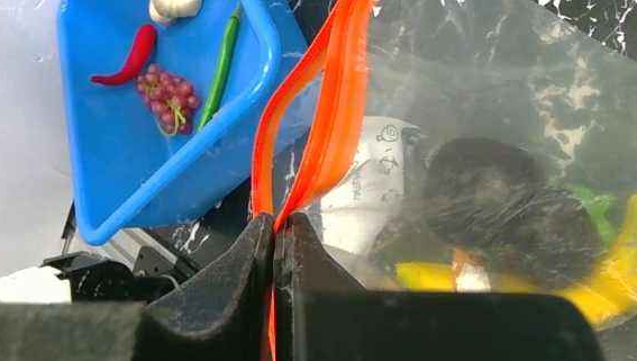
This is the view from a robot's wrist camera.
If you measured straight from point <106, 173> to point <411, 334> with a ruler, what would you get? Measure in meters. around 0.576 m
Which has the larger distance to the camera, point <106, 173> or point <242, 289>? point <106, 173>
In terms of distance from the camera, by what margin does point <99, 145> exceed point <411, 334>? Measure in meters. around 0.534 m
